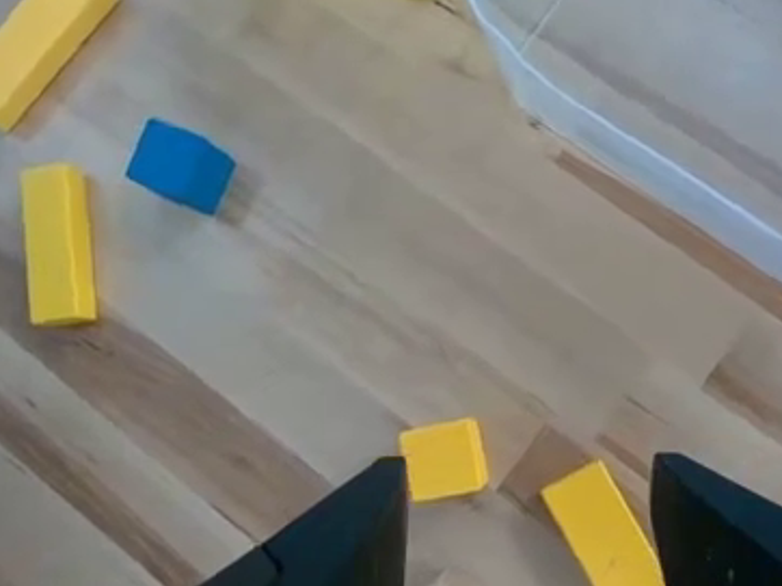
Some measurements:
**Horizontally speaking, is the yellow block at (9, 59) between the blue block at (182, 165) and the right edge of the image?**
No

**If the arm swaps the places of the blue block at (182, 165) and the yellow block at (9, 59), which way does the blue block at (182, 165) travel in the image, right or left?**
Left

